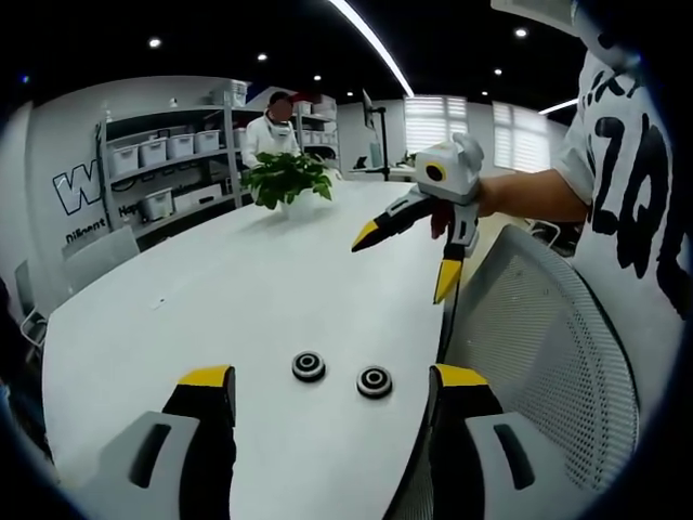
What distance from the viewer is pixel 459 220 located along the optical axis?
0.798 feet

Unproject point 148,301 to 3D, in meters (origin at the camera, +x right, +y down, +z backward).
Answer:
(-0.497, 0.099, -0.433)

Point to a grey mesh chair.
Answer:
(541, 358)

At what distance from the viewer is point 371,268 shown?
0.530 metres

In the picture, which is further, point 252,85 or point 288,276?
point 252,85

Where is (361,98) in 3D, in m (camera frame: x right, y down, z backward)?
(0.501, -4.094, -4.597)

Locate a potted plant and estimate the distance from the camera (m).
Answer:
(287, 179), 0.831 m

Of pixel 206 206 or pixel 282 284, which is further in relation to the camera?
pixel 206 206

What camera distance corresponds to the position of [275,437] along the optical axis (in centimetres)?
19.4

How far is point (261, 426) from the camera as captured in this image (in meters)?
0.205

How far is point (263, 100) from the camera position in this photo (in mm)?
2960

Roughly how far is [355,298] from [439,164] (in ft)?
0.928

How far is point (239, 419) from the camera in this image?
0.209 metres

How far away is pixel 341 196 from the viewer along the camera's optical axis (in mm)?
1343

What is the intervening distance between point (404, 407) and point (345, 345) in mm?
131

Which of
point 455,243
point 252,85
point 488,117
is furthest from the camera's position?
point 488,117

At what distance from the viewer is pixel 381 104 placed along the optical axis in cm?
466.2

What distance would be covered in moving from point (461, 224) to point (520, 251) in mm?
97

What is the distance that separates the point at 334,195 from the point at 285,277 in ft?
3.243
